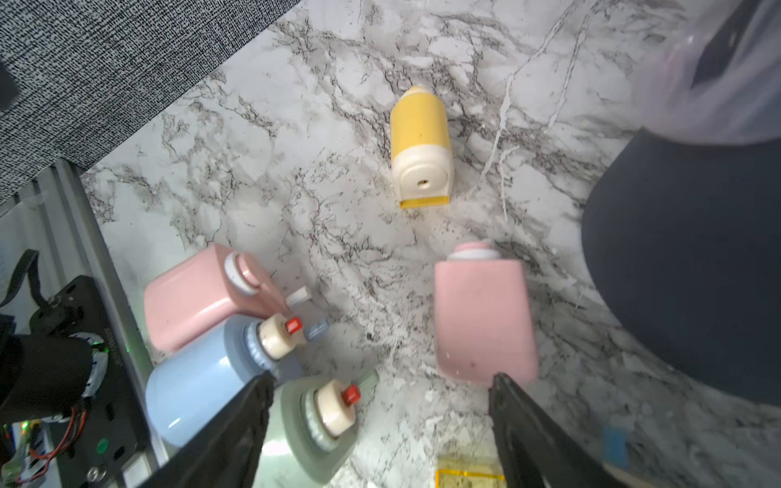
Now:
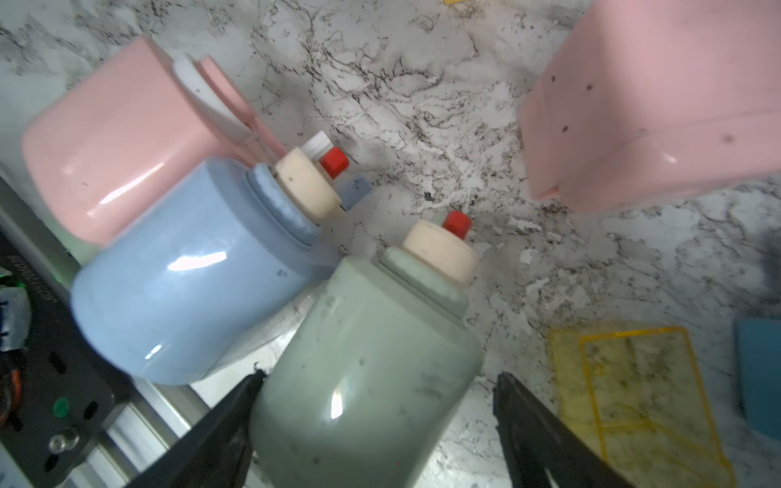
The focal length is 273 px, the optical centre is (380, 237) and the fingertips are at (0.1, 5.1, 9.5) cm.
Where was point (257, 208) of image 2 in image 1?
[242, 354]
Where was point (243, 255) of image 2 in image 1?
[228, 380]
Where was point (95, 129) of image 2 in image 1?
[179, 293]
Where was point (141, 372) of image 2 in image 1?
[163, 433]
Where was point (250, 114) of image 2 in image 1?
[259, 284]
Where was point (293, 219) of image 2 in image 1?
[258, 362]
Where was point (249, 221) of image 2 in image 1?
[235, 364]
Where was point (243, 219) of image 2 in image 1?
[232, 362]
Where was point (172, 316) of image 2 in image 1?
[189, 404]
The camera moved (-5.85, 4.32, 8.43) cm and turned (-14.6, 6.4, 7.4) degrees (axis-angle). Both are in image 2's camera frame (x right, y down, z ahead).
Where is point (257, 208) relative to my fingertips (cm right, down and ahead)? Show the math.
Match in image 1: (242, 354)
Lens distortion: small, but non-square pixels can throw off triangulation
Estimated depth ≈ 8.5 cm
Right of the camera = (x - centre x) × depth / focal length = (257 - 380) × 8.5 / 273 = -3.8 cm
Down from the camera = (y - centre y) × depth / focal length = (208 - 237) × 8.5 / 273 = -0.9 cm
From the fingertips = (right, down, depth) - fingertips = (-3.8, -0.9, 8.5) - (0.1, 5.1, 9.5) = (-3.9, -6.0, -1.0) cm
Between the fingers? no
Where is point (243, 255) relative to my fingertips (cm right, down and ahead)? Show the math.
Match in image 1: (228, 380)
Lens distortion: small, but non-square pixels can throw off triangulation
Estimated depth ≈ 7.9 cm
Right of the camera = (x - centre x) × depth / focal length = (243 - 380) × 7.9 / 273 = -4.0 cm
Down from the camera = (y - centre y) × depth / focal length = (255 - 237) × 7.9 / 273 = 0.5 cm
From the fingertips = (right, down, depth) - fingertips = (-4.0, 0.5, 7.9) - (0.1, 5.1, 9.5) = (-4.1, -4.6, -1.6) cm
Between the fingers? no
